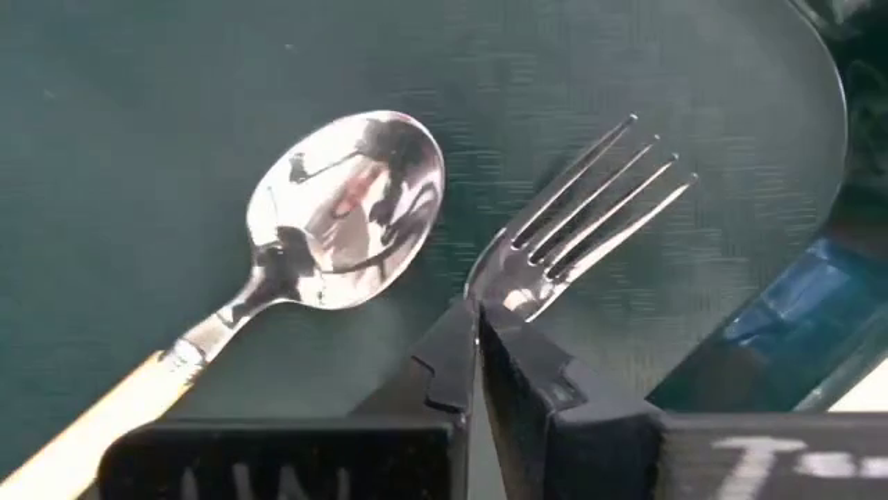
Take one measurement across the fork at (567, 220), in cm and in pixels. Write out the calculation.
Real size: about 2.6 cm
Endpoints: (542, 189), (600, 259)
Size in the image = sqrt((600 - 542)^2 + (259 - 189)^2) = 91 px
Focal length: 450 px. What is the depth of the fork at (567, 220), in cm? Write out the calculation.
Depth = focal length * real size / size in the image = 450 * 2.6 / 91 = 12.9 cm
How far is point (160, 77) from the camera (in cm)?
12.8
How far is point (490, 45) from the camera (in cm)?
12.3
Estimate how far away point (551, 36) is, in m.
0.12
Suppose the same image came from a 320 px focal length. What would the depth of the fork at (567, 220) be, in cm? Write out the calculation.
Depth = focal length * real size / size in the image = 320 * 2.6 / 91 = 9.1 cm
